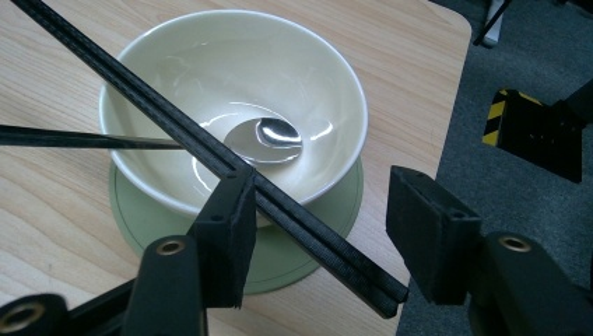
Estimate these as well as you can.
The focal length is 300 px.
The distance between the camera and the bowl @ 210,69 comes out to 0.183 metres.
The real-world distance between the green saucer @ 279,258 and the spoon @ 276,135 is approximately 0.071 metres.
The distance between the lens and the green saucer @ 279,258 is 0.174 metres.
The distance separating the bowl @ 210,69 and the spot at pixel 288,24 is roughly 0.054 metres.
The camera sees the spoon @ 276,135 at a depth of 0.179 metres.
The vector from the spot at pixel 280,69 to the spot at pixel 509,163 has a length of 1.208 metres.
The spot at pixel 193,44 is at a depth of 0.169 metres.
